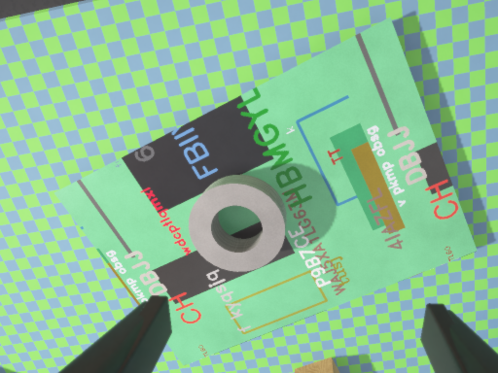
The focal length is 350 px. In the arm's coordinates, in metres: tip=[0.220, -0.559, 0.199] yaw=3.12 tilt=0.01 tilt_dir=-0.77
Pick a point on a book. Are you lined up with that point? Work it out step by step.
Book: at (327, 179)
Spot straight below the gripper: (301, 176)
Gap right in the picture ~ 0.017 m
Gap up in the picture ~ -0.002 m
Picture right, in the arm's axes = (cos(yaw), sin(yaw)) = (cos(3.12), sin(3.12)) = (-1.000, 0.022)
Picture up, in the arm's axes = (-sin(yaw), cos(yaw)) = (-0.022, -1.000)
Move = gap right * picture right + gap up * picture up = 0.017 * (-1.000, 0.022) + (-0.002) * (-0.022, -1.000) = (-0.017, 0.002) m
New position = tip + move = (0.220, -0.559) + (-0.017, 0.002) = (0.203, -0.557) m
Distance to move = sqrt((-0.017)**2 + 0.002**2) = 0.017 m
Lined up (within 0.02 m)? 0.017 < 0.02, so yes
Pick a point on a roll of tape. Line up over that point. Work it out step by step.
Roll of tape: at (231, 246)
Spot straight below the gripper: (301, 176)
Gap right in the picture ~ -0.044 m
Gap up in the picture ~ -0.044 m
Picture right, in the arm's axes = (cos(yaw), sin(yaw)) = (cos(3.12), sin(3.12)) = (-1.000, 0.022)
Picture up, in the arm's axes = (-sin(yaw), cos(yaw)) = (-0.022, -1.000)
Move = gap right * picture right + gap up * picture up = -0.044 * (-1.000, 0.022) + (-0.044) * (-0.022, -1.000) = (0.045, 0.043) m
New position = tip + move = (0.220, -0.559) + (0.045, 0.043) = (0.265, -0.516) m
Distance to move = sqrt(0.045**2 + 0.043**2) = 0.062 m
Lined up to begin with (within 0.02 m)? 0.062 >= 0.02, so no
